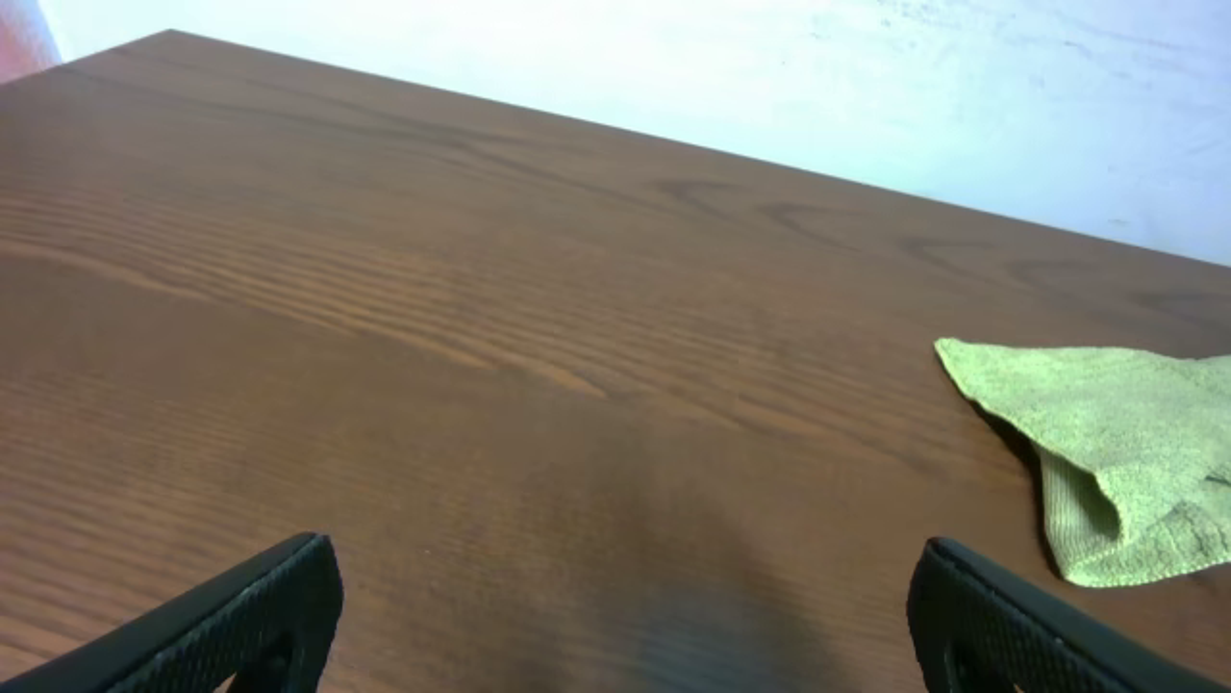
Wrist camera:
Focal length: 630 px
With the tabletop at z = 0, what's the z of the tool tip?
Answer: The tips are 15cm up.
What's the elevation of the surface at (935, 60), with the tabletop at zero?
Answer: It's 11cm up.
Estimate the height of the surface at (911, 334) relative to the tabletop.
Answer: Its height is 0cm.
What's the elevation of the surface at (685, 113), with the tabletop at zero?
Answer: Its height is 2cm.
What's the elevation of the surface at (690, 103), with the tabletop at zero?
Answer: Its height is 3cm.
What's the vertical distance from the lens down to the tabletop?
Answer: The camera is at 24cm.
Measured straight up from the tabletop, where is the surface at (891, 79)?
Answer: Its height is 9cm.
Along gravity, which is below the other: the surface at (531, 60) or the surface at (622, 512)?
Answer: The surface at (622, 512) is lower.
